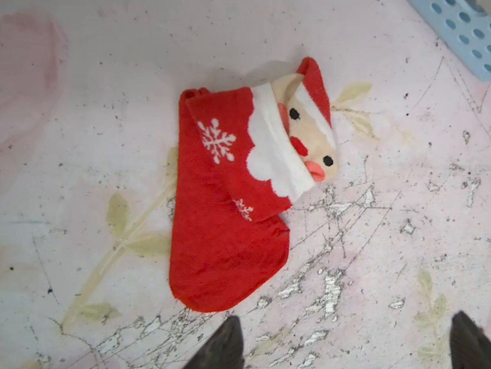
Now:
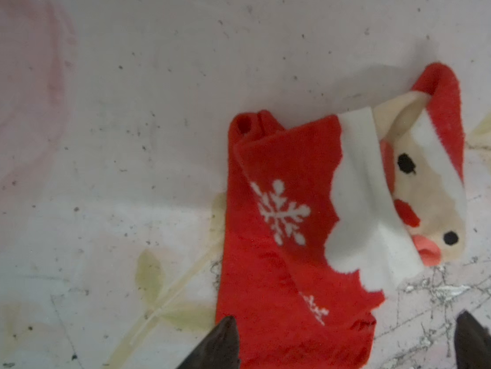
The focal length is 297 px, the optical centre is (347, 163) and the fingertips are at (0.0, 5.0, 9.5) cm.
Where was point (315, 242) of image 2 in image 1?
[240, 159]
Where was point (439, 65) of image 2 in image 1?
[308, 58]
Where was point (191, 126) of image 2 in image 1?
[151, 101]
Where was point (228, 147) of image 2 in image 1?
[179, 112]
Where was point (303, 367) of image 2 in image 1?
[240, 271]
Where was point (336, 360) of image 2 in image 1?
[264, 264]
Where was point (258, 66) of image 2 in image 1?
[197, 61]
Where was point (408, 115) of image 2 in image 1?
[292, 87]
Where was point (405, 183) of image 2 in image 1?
[295, 126]
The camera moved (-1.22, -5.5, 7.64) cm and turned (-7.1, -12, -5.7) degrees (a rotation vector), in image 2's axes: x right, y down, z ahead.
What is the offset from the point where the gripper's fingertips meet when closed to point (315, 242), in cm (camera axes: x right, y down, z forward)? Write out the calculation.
Match in image 1: (240, 159)
Lens distortion: small
With the camera's turn undone = (240, 159) rotated by (7.1, 12, 5.7) degrees = (308, 116)
Disparity in y = 116 − 242 = -126 px
Pixels from centre = 116 − 163 = -47 px
Depth = (focal length × move down − pixels from centre × move ahead) ÷ disparity = (297 × (-5.5) − (-47) × 7.64) ÷ (-126) = (-1633.5 − (-359.08)) ÷ (-126) = -1274.42 ÷ (-126) = 10.1 cm
Right of the camera ≈ -1.1 cm
Down from the camera ≈ 2.5 cm
From the fingertips = (right, down, depth) − fingertips = (-1.1, 2.5, 10.1) − (0.0, 5.0, 9.5) = (-1.1, -2.5, 0.6) cm
If I closed now, would that point be between the fingertips? no
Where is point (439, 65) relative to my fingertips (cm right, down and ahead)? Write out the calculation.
Match in image 1: (308, 58)
Lens distortion: small
With the camera's turn undone = (308, 58) rotated by (7.1, 12, 5.7) degrees = (383, 14)
Disparity in x = 383 − 439 = -56 px
Pixels from centre = 383 − 347 = 36 px
Depth = (focal length × move right − pixels from centre × move ahead) ÷ disparity = (297 × (-1.22) − 36 × 7.64) ÷ (-56) = (-362.34 − 275.04) ÷ (-56) = -637.38 ÷ (-56) = 11.4 cm
Right of the camera ≈ 3.5 cm
Down from the camera ≈ -3.5 cm
From the fingertips = (right, down, depth) − fingertips = (3.5, -3.5, 11.4) − (0.0, 5.0, 9.5) = (3.5, -8.5, 1.9) cm
If I closed now, would that point be between the fingertips? no
